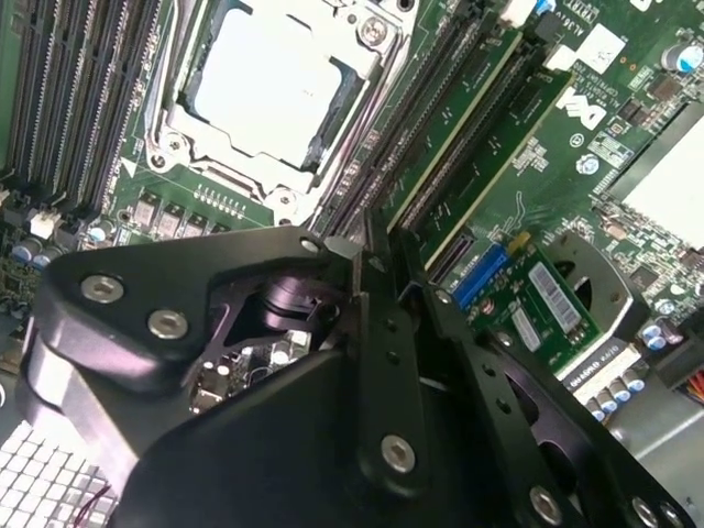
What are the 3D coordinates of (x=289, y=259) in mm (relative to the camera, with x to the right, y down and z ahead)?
(-15, 0, 107)

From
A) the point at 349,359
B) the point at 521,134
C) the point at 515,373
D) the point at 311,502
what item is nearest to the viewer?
the point at 311,502

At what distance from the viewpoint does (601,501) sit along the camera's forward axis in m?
0.083

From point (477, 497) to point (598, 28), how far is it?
0.505 feet

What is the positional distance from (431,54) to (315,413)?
0.129 meters

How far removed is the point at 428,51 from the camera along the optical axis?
0.150 m

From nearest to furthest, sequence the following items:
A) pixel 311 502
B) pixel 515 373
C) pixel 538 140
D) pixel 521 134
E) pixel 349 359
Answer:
pixel 311 502 < pixel 349 359 < pixel 515 373 < pixel 521 134 < pixel 538 140

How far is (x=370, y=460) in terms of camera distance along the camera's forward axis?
0.201 feet

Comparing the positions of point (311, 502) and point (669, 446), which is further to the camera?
point (669, 446)

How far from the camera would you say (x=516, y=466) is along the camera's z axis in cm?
7.1

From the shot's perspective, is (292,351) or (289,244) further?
(292,351)

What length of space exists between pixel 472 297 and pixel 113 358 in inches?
6.10

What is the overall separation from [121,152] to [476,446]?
166 mm

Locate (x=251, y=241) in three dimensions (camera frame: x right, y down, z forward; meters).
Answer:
(-0.024, -0.005, 0.106)

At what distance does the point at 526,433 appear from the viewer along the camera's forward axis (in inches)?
3.21

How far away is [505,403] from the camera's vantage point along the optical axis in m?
0.088

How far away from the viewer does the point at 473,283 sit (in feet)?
0.634

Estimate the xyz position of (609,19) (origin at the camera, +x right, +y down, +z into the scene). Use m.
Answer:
(0.088, -0.081, 0.145)

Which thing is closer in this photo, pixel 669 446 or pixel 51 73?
pixel 51 73

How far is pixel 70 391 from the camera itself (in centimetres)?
7.0

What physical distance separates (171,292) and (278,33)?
0.104 m

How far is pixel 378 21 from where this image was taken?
143 millimetres

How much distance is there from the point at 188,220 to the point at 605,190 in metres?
0.174
